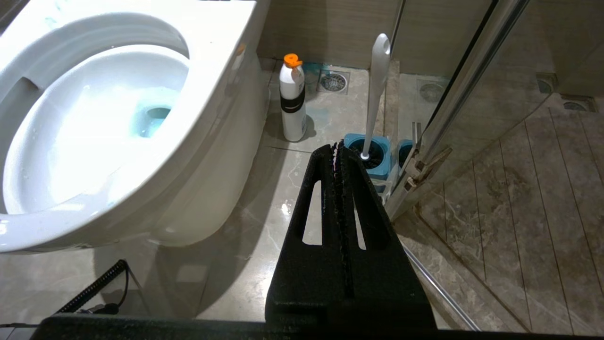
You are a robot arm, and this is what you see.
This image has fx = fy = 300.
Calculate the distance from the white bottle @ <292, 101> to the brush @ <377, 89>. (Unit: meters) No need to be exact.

0.29 meters.

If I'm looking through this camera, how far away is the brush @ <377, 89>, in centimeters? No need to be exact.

49 centimeters.

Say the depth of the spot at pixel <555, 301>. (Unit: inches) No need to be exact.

26 inches.

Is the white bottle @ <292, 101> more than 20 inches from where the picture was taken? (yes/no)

Yes.

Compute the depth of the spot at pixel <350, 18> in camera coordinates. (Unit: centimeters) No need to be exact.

89 centimeters.

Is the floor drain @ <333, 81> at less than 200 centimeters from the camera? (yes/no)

Yes.

